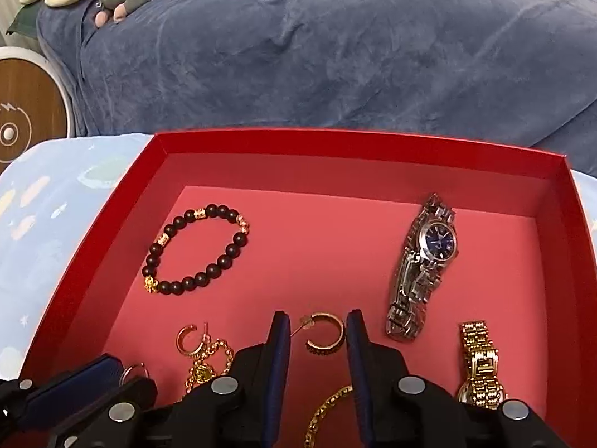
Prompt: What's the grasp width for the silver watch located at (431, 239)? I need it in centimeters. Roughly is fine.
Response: about 2 centimeters

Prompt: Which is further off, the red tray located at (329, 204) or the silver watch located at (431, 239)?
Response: the red tray

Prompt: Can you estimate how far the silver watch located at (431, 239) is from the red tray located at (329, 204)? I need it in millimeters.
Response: about 65 millimeters

